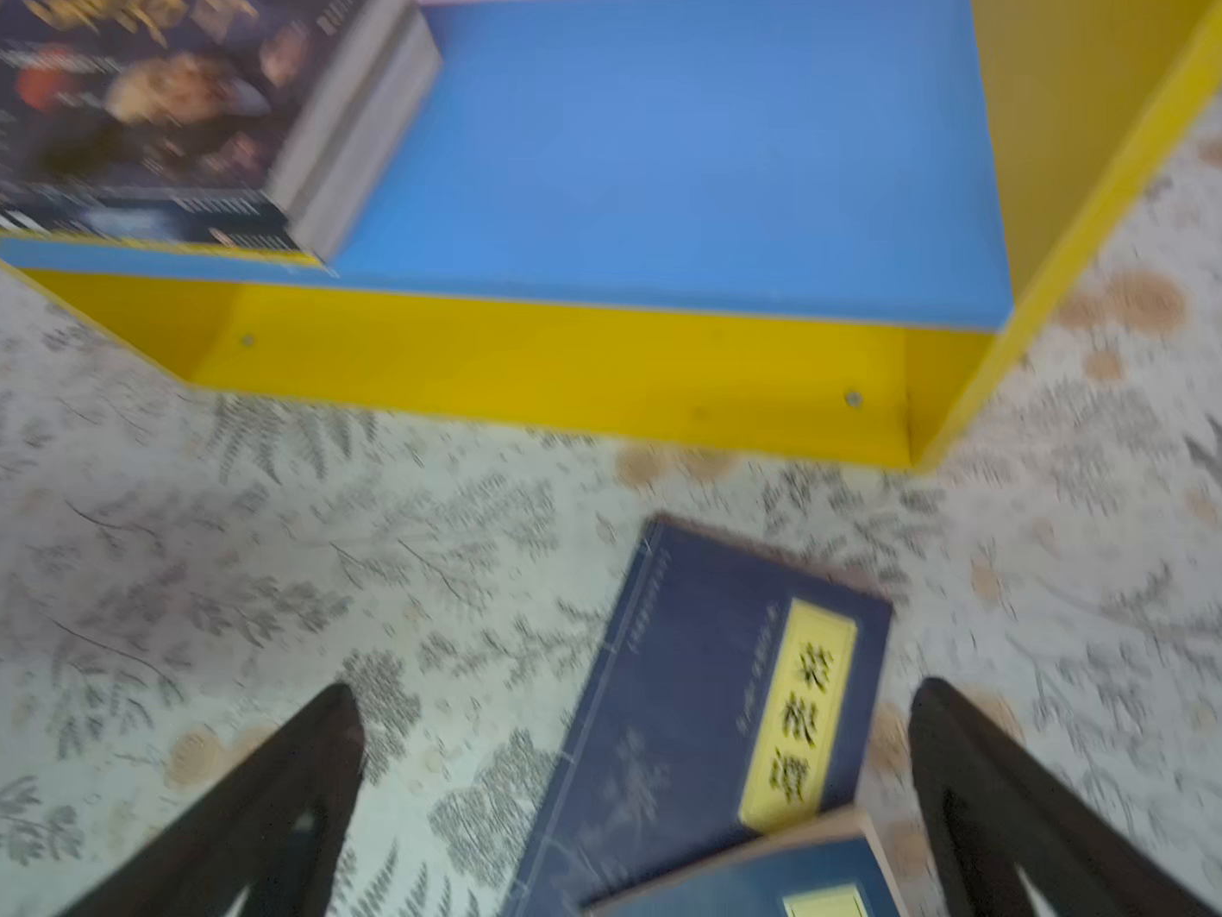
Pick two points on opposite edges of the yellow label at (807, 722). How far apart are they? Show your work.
Actual size: about 3.3 cm
Edge pixels: (762, 712), (836, 729)
Size in the image = sqrt((836 - 762)^2 + (729 - 712)^2) = 76 px
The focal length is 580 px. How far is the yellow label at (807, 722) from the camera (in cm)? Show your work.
Distance from the camera = focal length * actual size / size in the image = 580 * 3.3 / 76 = 25.2 cm
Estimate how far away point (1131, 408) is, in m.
0.324
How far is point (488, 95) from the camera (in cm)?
30.5
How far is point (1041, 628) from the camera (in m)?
0.280
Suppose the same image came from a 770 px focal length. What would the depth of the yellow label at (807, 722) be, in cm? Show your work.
Distance from the camera = focal length * actual size / size in the image = 770 * 3.3 / 76 = 33.4 cm
